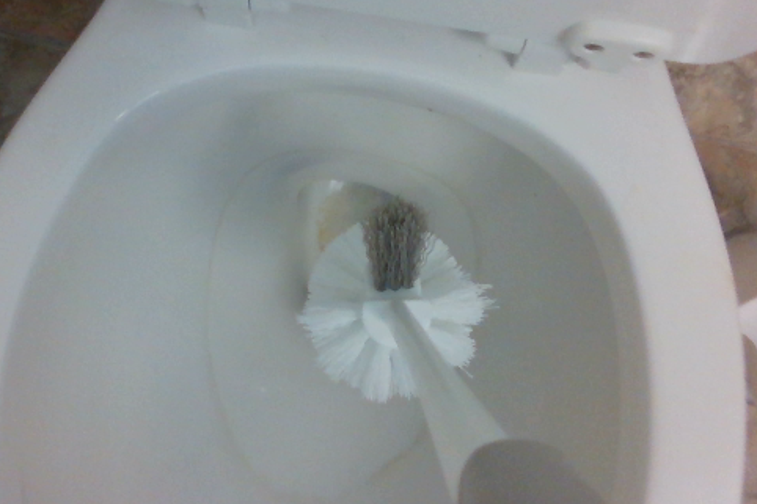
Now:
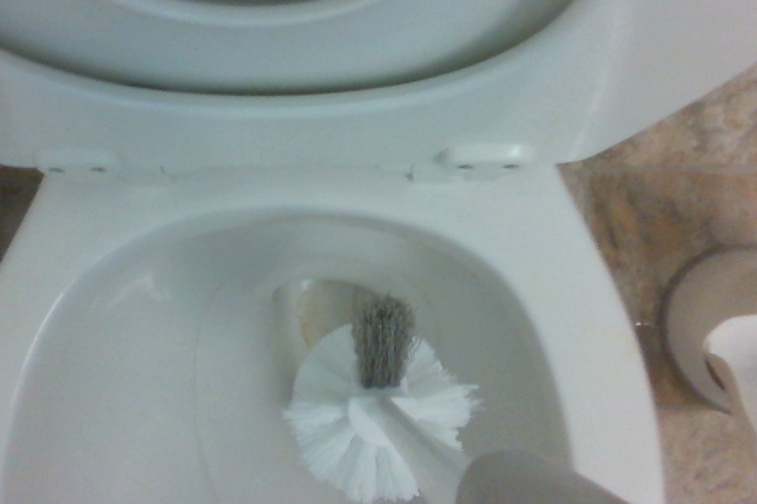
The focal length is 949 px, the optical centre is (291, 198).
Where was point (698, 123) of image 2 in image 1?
[747, 99]
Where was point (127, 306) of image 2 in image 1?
[163, 161]
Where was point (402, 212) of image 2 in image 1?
[492, 99]
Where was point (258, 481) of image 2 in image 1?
[254, 376]
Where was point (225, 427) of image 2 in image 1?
[228, 316]
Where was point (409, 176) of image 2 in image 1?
[512, 58]
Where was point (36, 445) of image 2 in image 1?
[51, 283]
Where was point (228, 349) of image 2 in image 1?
[244, 237]
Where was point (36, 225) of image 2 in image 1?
[95, 42]
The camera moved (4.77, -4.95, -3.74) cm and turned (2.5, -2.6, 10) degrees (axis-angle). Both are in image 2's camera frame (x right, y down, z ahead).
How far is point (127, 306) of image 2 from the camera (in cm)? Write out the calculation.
Match in image 1: (163, 161)
Lens distortion: small
Without the rotation = (163, 161) rotated by (-2.5, 2.6, -10) degrees = (206, 221)
Shift in y = 221 - 306 = -85 px
Pixels from centre = 221 - 198 = 23 px
Depth = (focal length · move down - pixels from centre · move ahead) / shift = (949 · (-4.95) - 23 · (-3.74)) / (-85) = (-4697.55 - (-86.02)) / (-85) = -4611.53 / (-85) = 54.3 cm
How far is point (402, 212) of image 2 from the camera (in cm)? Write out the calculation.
Match in image 1: (492, 99)
Lens distortion: small
Without the rotation = (492, 99) rotated by (-2.5, 2.6, -10) degrees = (519, 102)
Shift in x = 519 - 402 = 117 px
Pixels from centre = 519 - 291 = 228 px
Depth = (focal length · move right - pixels from centre · move ahead) / shift = (949 · 4.77 - 228 · (-3.74)) / 117 = (4526.73 - (-852.72)) / 117 = 5379.45 / 117 = 46.0 cm
